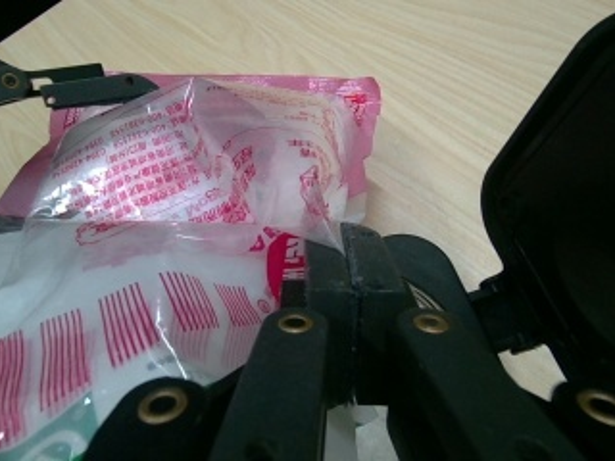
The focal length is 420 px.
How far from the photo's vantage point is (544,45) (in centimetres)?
27.3

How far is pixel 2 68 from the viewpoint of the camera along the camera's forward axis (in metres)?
0.146

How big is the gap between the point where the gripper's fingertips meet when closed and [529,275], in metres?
0.056

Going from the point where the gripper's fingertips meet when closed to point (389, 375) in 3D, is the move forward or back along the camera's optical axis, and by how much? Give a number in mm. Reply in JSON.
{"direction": "back", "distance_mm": 35}

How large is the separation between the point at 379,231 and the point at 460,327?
0.544ft

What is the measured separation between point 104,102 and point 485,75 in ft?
0.744

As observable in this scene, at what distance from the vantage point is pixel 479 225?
0.227 meters

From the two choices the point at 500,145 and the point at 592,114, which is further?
the point at 500,145

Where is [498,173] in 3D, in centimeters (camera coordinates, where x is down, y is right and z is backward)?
(-1.6, 5.4, -11.9)

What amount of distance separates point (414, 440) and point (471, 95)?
0.246m

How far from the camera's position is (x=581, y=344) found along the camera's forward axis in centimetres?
10.5

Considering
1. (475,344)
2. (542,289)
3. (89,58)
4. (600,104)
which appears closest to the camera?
(475,344)

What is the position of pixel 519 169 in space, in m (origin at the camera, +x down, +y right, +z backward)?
(-0.016, 0.058, -0.113)

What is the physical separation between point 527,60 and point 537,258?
0.209 metres

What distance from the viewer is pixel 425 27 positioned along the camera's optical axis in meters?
0.295

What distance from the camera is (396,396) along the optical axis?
0.074 m

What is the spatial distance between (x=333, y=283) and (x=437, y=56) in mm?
252

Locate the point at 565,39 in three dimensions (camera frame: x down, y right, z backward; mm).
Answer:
(-125, 169, -272)

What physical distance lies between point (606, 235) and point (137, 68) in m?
0.330

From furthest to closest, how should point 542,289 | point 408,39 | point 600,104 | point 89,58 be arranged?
point 89,58 > point 408,39 > point 542,289 > point 600,104

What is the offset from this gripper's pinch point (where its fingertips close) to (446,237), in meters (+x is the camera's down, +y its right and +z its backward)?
(-0.003, 0.068, -0.114)

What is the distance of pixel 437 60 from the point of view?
28.0 cm

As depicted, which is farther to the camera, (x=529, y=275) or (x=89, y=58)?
(x=89, y=58)

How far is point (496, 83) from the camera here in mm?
265

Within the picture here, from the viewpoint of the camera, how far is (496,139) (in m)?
0.248

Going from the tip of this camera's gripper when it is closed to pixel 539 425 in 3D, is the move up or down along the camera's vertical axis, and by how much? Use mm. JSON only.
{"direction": "down", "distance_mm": 17}
